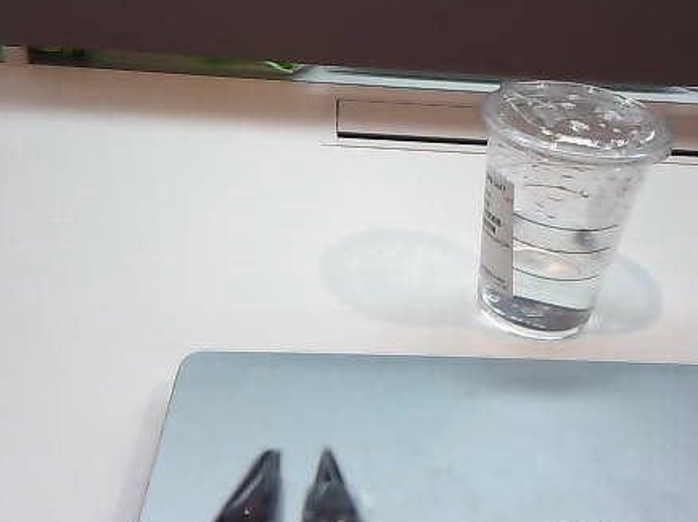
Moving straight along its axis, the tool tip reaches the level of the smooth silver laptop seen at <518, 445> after 15 cm.
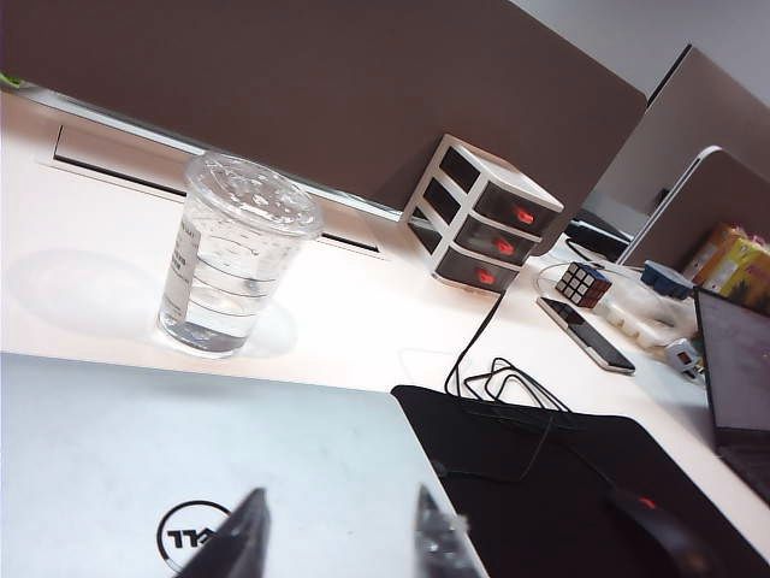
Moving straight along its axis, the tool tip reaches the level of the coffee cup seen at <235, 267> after 24 cm.
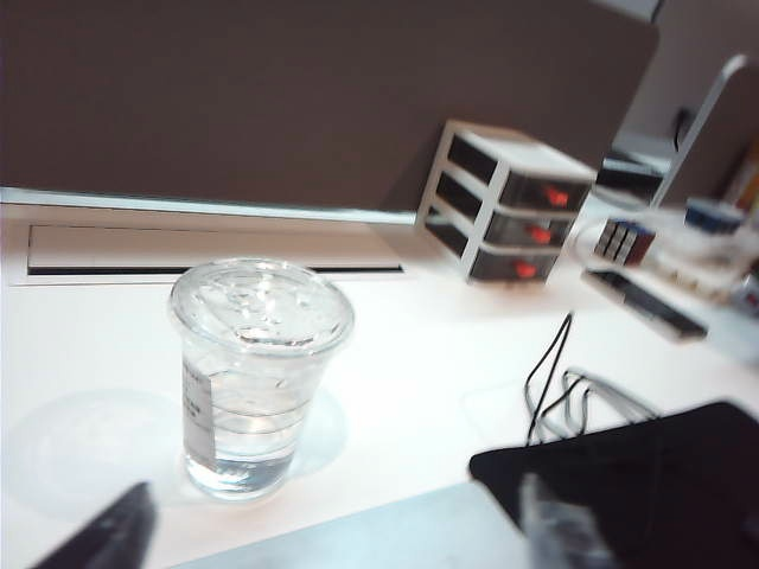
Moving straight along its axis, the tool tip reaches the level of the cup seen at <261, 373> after 14 cm.
